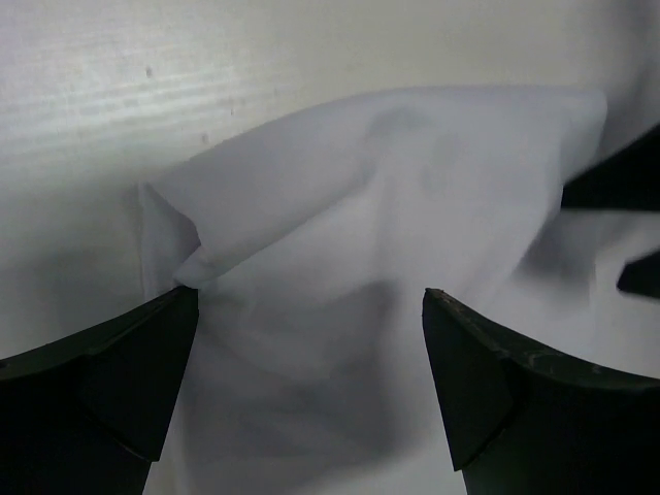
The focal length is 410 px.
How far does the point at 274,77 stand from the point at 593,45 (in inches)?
7.24

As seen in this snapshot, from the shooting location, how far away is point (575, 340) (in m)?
0.252

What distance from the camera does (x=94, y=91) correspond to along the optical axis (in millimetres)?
130

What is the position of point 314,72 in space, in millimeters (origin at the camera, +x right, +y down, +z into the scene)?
(-3, -70, 158)

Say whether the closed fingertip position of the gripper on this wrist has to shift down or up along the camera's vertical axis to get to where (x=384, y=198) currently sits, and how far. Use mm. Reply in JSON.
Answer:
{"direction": "up", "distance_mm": 38}

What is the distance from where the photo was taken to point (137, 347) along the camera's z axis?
104 millimetres

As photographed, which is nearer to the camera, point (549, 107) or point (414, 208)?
point (414, 208)

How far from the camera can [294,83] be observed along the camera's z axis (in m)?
0.156

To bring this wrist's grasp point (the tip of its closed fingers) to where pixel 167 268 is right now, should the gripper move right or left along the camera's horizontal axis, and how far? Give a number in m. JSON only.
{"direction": "left", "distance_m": 0.051}

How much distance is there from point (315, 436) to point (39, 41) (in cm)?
17.2

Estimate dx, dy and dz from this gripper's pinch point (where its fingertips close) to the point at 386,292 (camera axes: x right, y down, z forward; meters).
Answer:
(0.032, 0.000, 0.021)

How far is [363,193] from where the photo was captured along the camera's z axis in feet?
0.526

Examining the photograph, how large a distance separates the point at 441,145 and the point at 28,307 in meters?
0.168

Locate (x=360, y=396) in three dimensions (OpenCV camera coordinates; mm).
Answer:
(17, 63, 176)

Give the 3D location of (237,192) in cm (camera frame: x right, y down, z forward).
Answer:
(-3.0, -2.1, 14.4)

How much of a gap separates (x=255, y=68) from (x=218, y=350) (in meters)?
0.106

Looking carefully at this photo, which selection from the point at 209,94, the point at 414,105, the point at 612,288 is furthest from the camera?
the point at 612,288

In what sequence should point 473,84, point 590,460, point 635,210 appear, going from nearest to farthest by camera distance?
1. point 590,460
2. point 473,84
3. point 635,210

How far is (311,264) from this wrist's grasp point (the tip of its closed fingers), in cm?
1.4

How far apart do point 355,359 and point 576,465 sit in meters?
0.113

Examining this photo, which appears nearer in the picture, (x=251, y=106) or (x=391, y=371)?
(x=251, y=106)

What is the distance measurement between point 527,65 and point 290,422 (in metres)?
0.204

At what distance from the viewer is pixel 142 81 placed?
0.135m

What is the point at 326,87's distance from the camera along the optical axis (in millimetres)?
162

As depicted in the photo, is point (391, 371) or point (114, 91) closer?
point (114, 91)

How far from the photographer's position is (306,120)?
0.500ft

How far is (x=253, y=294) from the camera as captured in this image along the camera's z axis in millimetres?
154
